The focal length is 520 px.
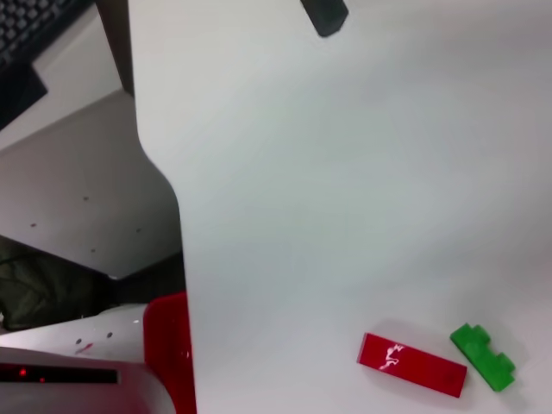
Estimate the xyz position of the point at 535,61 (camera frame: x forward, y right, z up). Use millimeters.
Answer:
(284, 136, 80)

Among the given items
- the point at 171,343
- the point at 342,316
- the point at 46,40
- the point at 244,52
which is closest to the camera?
the point at 342,316

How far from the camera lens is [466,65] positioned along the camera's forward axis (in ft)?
0.966

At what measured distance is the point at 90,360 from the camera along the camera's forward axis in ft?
2.105

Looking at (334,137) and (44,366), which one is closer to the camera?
(334,137)

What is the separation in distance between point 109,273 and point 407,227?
0.914 m

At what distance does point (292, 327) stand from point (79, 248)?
75.7 cm

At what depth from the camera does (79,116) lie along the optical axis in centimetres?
62.6

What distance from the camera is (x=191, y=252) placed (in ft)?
1.001

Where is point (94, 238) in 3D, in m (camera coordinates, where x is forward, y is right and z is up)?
(0.915, -0.325, -0.049)

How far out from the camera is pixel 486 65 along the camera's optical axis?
0.955ft

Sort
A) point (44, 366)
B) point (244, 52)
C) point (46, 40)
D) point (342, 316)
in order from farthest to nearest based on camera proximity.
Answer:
point (46, 40), point (44, 366), point (244, 52), point (342, 316)

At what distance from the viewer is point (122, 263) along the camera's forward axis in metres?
1.050

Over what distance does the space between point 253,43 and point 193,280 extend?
157 mm

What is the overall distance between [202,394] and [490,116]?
0.697 feet

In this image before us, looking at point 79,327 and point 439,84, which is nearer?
point 439,84

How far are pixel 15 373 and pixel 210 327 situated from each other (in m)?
0.336

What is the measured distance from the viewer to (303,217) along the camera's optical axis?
0.293 meters

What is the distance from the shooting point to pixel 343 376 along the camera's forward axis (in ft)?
0.857

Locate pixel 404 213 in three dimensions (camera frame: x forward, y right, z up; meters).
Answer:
(0.278, 0.066, -0.002)

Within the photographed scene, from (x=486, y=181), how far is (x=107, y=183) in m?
0.612

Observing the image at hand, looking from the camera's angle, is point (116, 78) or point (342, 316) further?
point (116, 78)

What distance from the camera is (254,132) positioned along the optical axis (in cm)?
31.9
